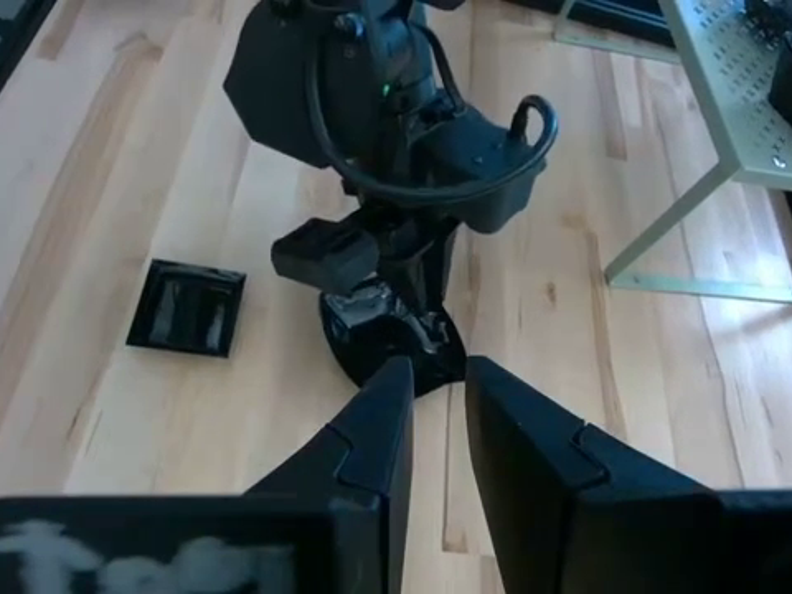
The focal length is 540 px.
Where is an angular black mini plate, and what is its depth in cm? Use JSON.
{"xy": [183, 320], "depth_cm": 34.5}
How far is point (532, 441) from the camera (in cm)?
7.0
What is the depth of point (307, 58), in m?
0.202
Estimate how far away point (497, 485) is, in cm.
8.4
